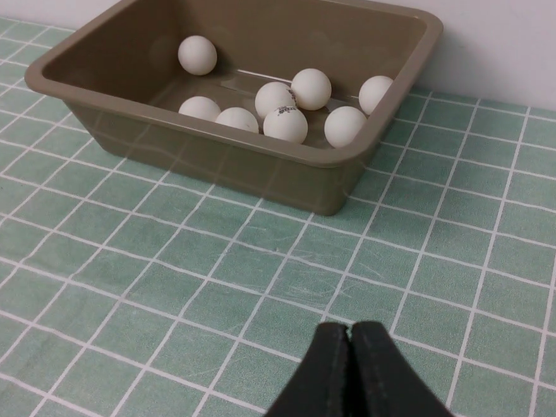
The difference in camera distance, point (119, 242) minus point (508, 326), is ten centimetres.
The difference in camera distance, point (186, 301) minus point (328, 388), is thirty-four centimetres.
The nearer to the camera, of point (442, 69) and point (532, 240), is point (532, 240).
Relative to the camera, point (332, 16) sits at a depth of fifty-four centimetres.
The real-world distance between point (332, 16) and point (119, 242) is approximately twenty-eight centimetres.
